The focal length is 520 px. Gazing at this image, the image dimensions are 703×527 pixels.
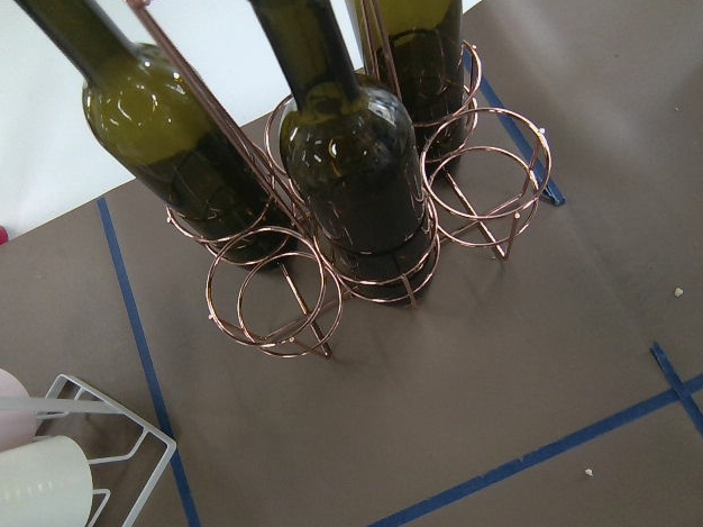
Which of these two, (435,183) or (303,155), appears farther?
(435,183)

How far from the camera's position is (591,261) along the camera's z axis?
439mm

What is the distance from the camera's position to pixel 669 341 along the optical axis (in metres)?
0.41

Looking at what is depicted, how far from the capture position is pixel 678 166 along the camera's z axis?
0.45 meters

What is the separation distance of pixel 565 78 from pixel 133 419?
0.51 m

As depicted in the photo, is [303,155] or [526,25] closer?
[303,155]

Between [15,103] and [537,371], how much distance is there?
0.72 meters

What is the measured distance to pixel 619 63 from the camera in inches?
19.12

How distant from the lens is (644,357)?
0.41m

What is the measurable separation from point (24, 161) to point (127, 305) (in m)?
0.30

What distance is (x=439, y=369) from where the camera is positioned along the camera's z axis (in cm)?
43.6

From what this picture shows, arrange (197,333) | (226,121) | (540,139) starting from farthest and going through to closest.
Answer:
(197,333), (540,139), (226,121)

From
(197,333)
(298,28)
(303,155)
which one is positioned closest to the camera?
(298,28)

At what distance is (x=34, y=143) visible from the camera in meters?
0.66

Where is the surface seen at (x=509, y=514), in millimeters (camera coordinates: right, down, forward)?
(120, 191, 396)

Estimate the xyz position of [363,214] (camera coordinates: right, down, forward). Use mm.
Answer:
(7, -28, 297)

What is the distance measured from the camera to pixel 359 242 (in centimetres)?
32.9

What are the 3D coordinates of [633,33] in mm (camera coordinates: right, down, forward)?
(266, -217, 492)

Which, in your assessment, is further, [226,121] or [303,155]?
[226,121]

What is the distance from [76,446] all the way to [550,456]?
35.4cm

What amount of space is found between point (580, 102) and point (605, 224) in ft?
0.39

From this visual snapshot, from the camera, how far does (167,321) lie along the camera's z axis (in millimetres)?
493

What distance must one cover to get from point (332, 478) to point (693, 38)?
1.668ft
